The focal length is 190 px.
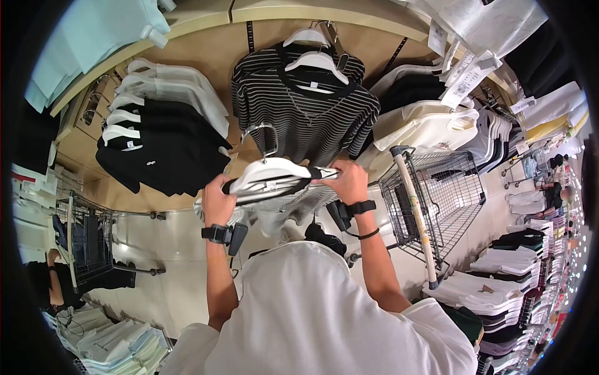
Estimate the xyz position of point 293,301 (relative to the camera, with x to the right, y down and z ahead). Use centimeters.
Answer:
(-1.7, 18.2, 25.5)

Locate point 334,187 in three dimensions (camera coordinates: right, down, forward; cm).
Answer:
(6.4, 0.9, 40.7)

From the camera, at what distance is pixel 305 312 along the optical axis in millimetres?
229

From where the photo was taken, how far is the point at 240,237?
0.38 m

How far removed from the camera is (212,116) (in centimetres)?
61.3

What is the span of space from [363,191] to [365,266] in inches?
6.63

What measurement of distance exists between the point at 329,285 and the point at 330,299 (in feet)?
0.14

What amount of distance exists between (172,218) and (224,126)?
3.219ft

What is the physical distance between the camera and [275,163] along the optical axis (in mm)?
332

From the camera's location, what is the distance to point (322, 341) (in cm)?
17.0

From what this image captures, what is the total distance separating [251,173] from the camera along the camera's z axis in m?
0.33

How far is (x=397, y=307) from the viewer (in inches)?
10.57

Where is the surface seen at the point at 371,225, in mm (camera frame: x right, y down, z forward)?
(143, 90, 385)

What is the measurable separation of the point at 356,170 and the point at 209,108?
53.7cm

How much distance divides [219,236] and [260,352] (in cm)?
22.7

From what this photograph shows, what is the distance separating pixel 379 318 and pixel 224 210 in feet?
1.06

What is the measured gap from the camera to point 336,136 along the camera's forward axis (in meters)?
0.76

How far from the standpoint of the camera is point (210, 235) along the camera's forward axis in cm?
32.5
